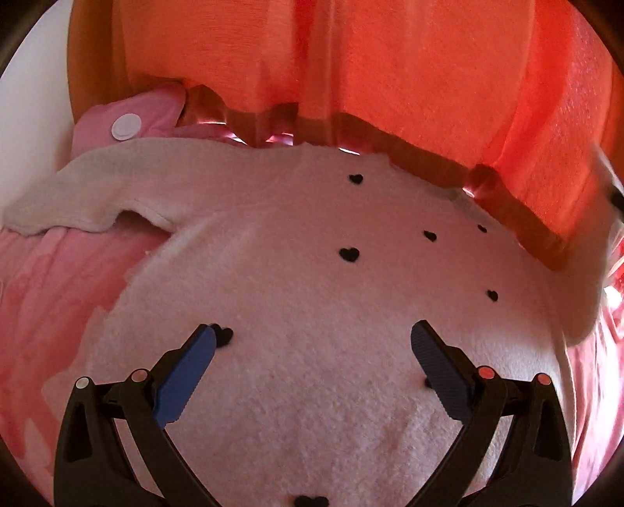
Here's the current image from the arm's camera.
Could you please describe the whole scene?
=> A pale, fuzzy garment with small black hearts is spread out on pink fabric, with a bright orange cloth hanging behind it. Two black gripper fingers with bluish-grey pads reach in from the bottom of the view. A pink item with a round white disc on it lies at the upper left.
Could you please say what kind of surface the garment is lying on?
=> It is lying on a surface covered with pink fabric.
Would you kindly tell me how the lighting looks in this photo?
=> Warm, with a reddish tint
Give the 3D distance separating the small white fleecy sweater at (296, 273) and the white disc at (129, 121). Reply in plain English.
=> Around 0.334 metres.
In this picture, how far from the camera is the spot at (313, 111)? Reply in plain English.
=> Estimated at 0.288 metres.
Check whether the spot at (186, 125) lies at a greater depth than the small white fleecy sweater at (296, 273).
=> yes
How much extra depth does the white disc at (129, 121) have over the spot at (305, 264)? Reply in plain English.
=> by 0.032 metres
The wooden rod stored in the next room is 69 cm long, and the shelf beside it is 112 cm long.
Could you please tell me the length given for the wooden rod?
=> 69 cm
